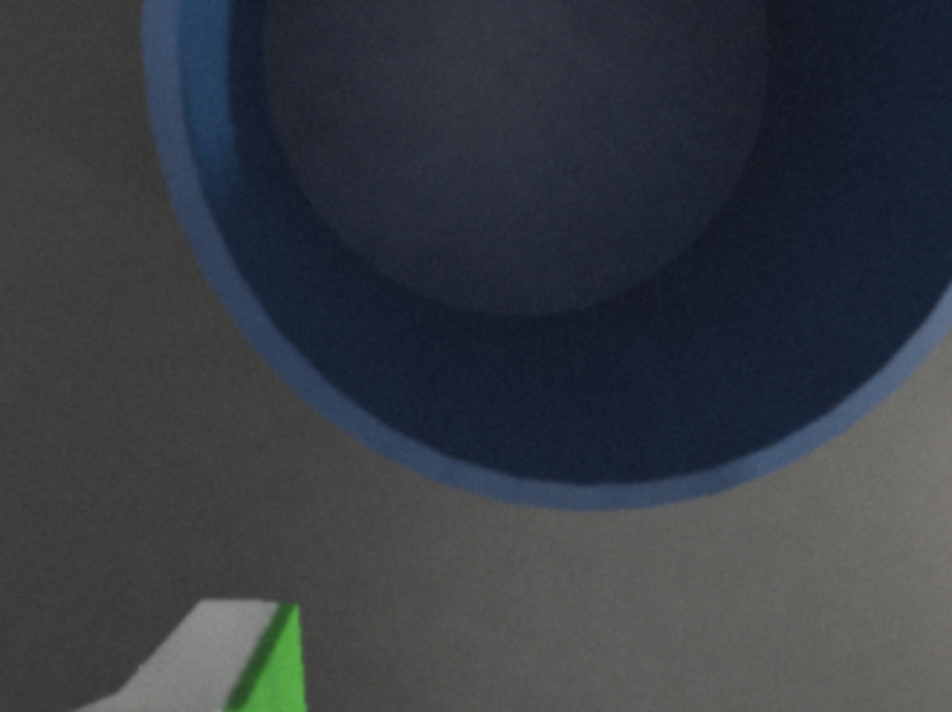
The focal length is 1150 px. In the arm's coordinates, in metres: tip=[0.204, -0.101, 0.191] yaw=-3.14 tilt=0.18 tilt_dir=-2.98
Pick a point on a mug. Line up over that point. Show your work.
Mug: at (609, 73)
Spot straight below the gripper: (527, 421)
Error right in the image ≈ 0.013 m
Error up in the image ≈ 0.062 m
Image right, in the arm's axes = (cos(yaw), sin(yaw)) = (cos(-3.14), sin(-3.14)) = (-1.000, -0.002)
Image up, in the arm's axes = (-sin(yaw), cos(yaw)) = (0.002, -1.000)
Move = error right × image right + error up × image up = 0.013 × (-1.000, -0.002) + 0.062 × (0.002, -1.000) = (-0.013, -0.062) m
Goal = tip + move = (0.204, -0.101) + (-0.013, -0.062) = (0.191, -0.163) m
Length of the move = √((-0.013)² + (-0.062)²) = 0.063 m
Already lined up (within 0.02 m)? 0.063 ≥ 0.02, so no
